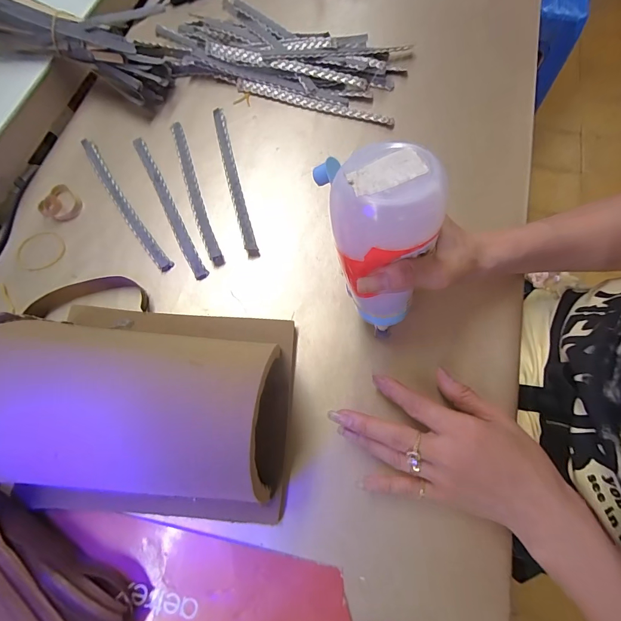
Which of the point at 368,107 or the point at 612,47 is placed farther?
the point at 612,47

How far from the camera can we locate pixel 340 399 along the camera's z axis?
0.297 metres

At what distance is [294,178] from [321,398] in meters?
0.233

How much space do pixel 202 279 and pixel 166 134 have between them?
196 millimetres

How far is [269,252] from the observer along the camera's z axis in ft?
1.146

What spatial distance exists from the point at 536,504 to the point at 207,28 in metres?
0.596

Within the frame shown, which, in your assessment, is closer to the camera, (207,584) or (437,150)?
(207,584)

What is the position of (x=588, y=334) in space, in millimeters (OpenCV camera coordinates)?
(228, 20, 283)

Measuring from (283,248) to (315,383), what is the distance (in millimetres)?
139

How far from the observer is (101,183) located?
1.226ft

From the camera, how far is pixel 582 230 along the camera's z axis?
28.1cm

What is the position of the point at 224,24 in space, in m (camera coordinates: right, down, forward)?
(-0.109, -0.362, 0.438)

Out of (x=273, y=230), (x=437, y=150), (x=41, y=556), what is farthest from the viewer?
(x=437, y=150)

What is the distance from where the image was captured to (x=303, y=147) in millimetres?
388

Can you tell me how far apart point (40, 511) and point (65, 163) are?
34.4 centimetres

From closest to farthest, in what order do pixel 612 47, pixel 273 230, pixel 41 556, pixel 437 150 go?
pixel 41 556 → pixel 273 230 → pixel 437 150 → pixel 612 47

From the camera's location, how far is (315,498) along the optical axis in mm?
271

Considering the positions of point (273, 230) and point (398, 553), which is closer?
point (398, 553)

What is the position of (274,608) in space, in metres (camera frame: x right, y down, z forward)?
(-0.026, 0.214, 0.249)

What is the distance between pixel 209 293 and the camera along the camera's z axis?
33.2 centimetres

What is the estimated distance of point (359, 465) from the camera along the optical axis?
276mm

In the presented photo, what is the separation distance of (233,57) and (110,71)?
13.7 centimetres

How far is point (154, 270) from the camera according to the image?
340mm
